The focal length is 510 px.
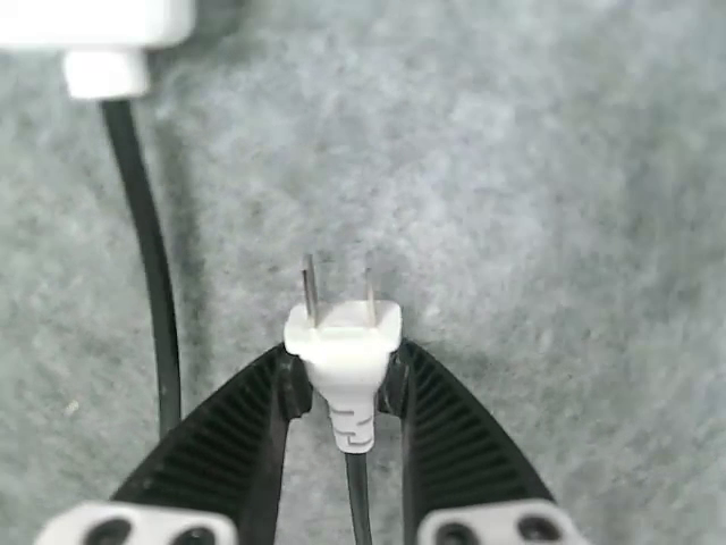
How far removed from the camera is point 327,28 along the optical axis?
3.49 inches

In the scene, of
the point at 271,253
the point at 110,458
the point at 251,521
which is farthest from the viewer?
the point at 110,458

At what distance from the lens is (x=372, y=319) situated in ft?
0.354

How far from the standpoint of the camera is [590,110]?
0.316ft

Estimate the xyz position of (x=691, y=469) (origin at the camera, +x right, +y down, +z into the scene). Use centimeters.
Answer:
(8.5, 5.3, 13.7)

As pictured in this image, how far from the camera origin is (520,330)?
0.117 m

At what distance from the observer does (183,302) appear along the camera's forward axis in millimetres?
110

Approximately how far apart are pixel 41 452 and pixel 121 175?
80 mm

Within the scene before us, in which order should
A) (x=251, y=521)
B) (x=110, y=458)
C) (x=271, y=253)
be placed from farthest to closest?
1. (x=110, y=458)
2. (x=271, y=253)
3. (x=251, y=521)

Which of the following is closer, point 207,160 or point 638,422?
point 207,160

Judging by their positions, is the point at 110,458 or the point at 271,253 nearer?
the point at 271,253

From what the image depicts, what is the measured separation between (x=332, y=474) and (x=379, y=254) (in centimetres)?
6.3

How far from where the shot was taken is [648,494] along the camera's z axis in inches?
5.54

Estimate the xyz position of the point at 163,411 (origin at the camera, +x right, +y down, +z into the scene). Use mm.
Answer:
(-47, 31, 114)

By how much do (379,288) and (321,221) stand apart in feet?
0.064

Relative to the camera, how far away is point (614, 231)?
4.21 inches

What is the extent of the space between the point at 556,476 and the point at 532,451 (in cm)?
1.2

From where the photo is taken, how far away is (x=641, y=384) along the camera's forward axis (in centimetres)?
12.4

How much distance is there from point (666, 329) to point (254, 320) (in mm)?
94

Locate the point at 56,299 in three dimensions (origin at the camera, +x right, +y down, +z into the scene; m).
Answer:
(-0.067, 0.006, 0.109)

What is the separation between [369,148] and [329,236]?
20mm

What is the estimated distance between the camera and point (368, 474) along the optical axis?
0.133m
